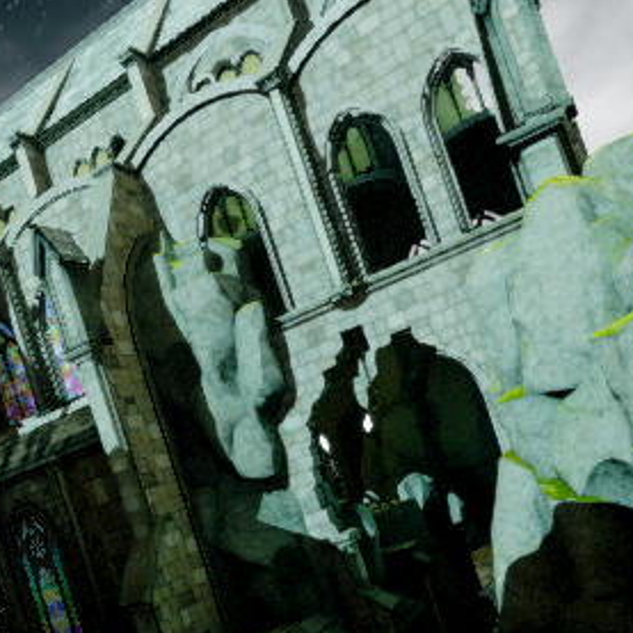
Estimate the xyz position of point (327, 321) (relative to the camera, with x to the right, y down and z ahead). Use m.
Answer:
(0.25, 0.27, 20.91)

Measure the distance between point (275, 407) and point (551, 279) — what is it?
1025 centimetres

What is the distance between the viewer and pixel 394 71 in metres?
20.7

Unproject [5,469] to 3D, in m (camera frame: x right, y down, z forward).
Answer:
(-9.47, 4.68, 21.11)

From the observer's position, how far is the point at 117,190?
74.6 feet

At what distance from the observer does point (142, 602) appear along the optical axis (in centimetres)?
1653

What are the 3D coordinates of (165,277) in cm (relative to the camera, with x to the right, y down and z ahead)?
(-457, -102, 2204)

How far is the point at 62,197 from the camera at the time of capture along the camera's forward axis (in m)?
25.2

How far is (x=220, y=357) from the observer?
21002 millimetres

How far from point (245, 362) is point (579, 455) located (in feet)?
35.2

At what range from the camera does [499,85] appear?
1537 cm

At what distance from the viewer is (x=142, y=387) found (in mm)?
19942

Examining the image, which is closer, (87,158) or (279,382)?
(279,382)

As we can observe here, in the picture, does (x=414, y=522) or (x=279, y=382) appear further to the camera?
(x=414, y=522)

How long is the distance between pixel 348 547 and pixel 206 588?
4276mm

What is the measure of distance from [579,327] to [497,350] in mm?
1851

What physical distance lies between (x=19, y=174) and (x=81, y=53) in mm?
7739

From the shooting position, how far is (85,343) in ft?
61.3

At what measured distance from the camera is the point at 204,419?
20.8 m

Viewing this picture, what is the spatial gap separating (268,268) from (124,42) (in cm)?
1302

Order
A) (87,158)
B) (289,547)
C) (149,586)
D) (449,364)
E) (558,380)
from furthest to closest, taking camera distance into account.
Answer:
1. (449,364)
2. (87,158)
3. (289,547)
4. (149,586)
5. (558,380)

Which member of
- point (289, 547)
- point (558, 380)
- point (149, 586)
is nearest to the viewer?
point (558, 380)

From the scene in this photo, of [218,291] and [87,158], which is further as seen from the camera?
[87,158]
